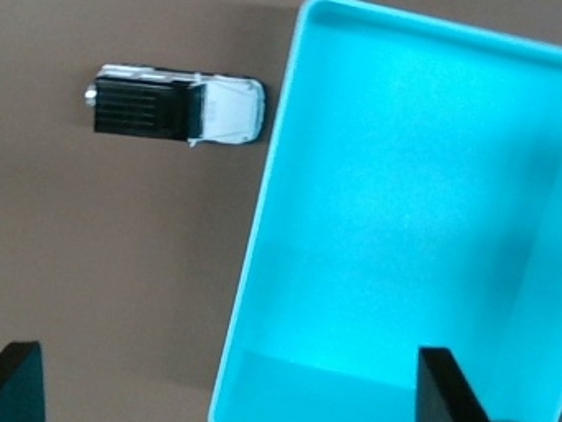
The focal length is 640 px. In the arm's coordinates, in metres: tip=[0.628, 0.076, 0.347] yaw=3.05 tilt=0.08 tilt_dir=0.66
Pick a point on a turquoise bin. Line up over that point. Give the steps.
Turquoise bin: at (290, 159)
Spot straight below the gripper: (274, 176)
Offset right in the image ≈ 0.007 m
Offset up in the image ≈ -0.009 m (measured in the arm's xy plane; from this camera angle, the point appears above the landing spot)
Image right, in the arm's axes = (cos(yaw), sin(yaw)) = (cos(3.05), sin(3.05)) = (-0.996, 0.091)
Image up, in the arm's axes = (-sin(yaw), cos(yaw)) = (-0.091, -0.996)
Move = offset right × image right + offset up × image up = 0.007 × (-0.996, 0.091) + (-0.009) × (-0.091, -0.996) = (-0.006, 0.010) m
Target = tip + move = (0.628, 0.076) + (-0.006, 0.010) = (0.622, 0.086) m
Length of the move = √((-0.006)² + 0.010²) = 0.012 m
Already lined up (within 0.02 m)? 0.012 < 0.02, so yes
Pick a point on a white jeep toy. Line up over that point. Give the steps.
White jeep toy: at (175, 107)
Spot straight below the gripper: (274, 176)
Offset right in the image ≈ -0.062 m
Offset up in the image ≈ 0.032 m
Image right, in the arm's axes = (cos(yaw), sin(yaw)) = (cos(3.05), sin(3.05)) = (-0.996, 0.091)
Image up, in the arm's axes = (-sin(yaw), cos(yaw)) = (-0.091, -0.996)
Move = offset right × image right + offset up × image up = -0.062 × (-0.996, 0.091) + 0.032 × (-0.091, -0.996) = (0.059, -0.038) m
Target = tip + move = (0.628, 0.076) + (0.059, -0.038) = (0.687, 0.038) m
Length of the move = √(0.059² + (-0.038)²) = 0.070 m
Already lined up (within 0.02 m)? 0.070 ≥ 0.02, so no
